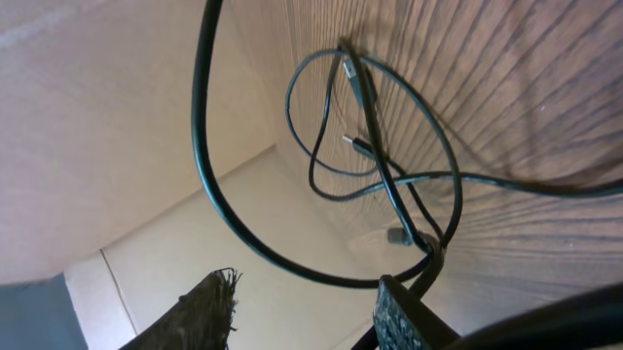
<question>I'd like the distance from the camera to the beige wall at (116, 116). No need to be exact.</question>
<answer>Around 51 cm.</answer>
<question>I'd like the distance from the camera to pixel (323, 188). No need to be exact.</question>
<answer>Around 68 cm.</answer>
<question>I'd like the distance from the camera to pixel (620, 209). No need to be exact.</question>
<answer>Around 12 cm.</answer>
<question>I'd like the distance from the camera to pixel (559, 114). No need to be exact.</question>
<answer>Around 12 cm.</answer>
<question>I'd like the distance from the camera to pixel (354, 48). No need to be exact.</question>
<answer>Around 23 cm.</answer>
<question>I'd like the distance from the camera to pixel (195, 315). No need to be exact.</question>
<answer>Around 7 cm.</answer>
